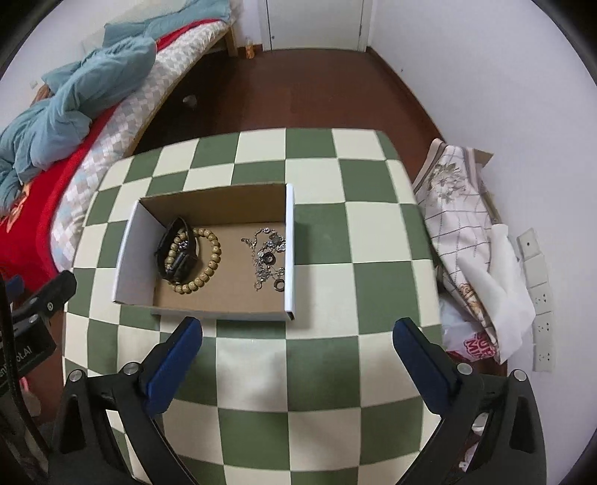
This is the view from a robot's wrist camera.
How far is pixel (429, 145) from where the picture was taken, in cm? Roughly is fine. About 95 cm
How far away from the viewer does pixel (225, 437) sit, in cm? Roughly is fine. About 18 cm
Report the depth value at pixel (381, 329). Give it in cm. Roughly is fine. About 23 cm
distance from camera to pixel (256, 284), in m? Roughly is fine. About 0.25 m
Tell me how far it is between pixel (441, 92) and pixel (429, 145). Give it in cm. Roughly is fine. About 31 cm
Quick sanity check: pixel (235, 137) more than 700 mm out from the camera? No
